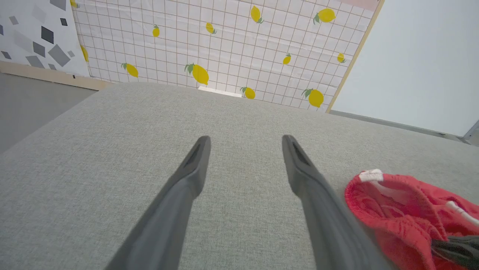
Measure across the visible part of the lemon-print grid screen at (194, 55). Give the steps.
Physical span ≈ 125.3 cm
Endpoints: (88, 55), (354, 55)
Span in pixels = 354 - 88 = 266 px
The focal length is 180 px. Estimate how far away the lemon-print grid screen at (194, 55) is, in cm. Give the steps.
Distance from the camera = focal length × physical span / span in pixels = 180 × 125.3 / 266 = 84.8 cm
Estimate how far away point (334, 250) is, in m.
0.062
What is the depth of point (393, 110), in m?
1.118
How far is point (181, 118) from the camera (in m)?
0.312
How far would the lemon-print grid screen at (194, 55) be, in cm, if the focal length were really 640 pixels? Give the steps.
Distance from the camera = focal length × physical span / span in pixels = 640 × 125.3 / 266 = 301.5 cm
